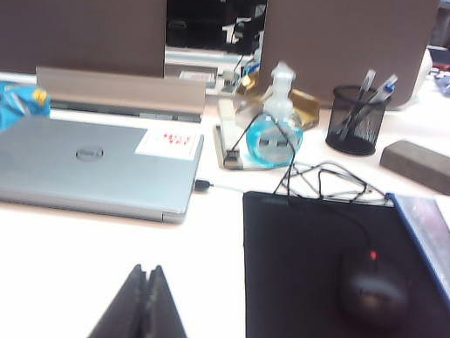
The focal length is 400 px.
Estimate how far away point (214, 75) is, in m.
0.849
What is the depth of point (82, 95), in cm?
86.1
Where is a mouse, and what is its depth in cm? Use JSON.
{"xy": [371, 286], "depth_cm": 37.5}
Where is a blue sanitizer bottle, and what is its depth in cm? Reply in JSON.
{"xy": [269, 148], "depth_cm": 61.2}
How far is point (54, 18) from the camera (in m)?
0.850
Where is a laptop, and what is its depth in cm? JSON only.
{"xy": [95, 168], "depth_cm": 55.6}
